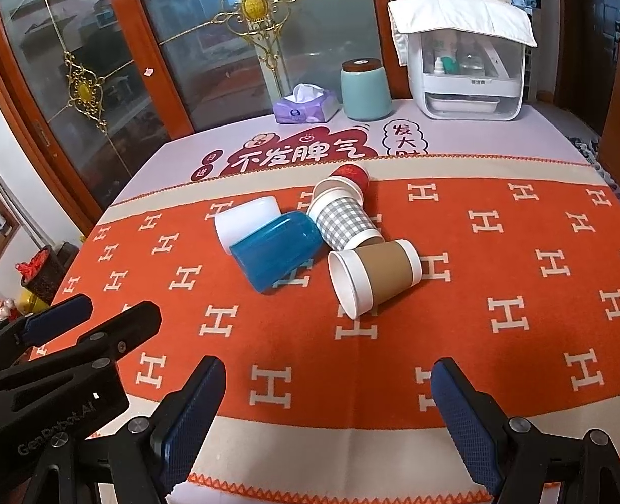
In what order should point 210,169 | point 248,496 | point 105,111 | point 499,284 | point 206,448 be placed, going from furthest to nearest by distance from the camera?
1. point 105,111
2. point 210,169
3. point 499,284
4. point 206,448
5. point 248,496

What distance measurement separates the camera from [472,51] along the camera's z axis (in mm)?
501

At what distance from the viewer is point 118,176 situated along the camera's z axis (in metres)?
1.151

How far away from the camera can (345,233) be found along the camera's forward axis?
1.176 ft

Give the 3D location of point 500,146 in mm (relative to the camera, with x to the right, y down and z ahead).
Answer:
(387, -229, 521)

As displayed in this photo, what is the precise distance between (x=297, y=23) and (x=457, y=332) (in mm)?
834

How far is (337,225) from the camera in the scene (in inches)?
14.42

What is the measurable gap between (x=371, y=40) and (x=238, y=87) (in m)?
0.414

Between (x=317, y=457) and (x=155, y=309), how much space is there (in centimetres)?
21.0

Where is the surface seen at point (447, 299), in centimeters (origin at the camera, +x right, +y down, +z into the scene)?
(15.9, 5.3, 32.9)

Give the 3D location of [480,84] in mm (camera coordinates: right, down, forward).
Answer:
(362, -380, 525)

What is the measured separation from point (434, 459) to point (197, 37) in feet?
3.454

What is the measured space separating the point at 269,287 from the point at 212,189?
314 millimetres

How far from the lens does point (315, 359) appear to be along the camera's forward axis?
32.0cm

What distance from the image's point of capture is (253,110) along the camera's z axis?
889 millimetres

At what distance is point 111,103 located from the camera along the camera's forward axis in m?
0.873

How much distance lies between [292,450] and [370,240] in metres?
0.246

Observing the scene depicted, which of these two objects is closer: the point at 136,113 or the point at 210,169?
the point at 210,169

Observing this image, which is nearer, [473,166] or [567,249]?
[567,249]

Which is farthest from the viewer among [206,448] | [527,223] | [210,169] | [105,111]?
[105,111]

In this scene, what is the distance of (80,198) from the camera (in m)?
1.166

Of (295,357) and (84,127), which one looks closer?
(295,357)

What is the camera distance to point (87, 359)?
9.3cm
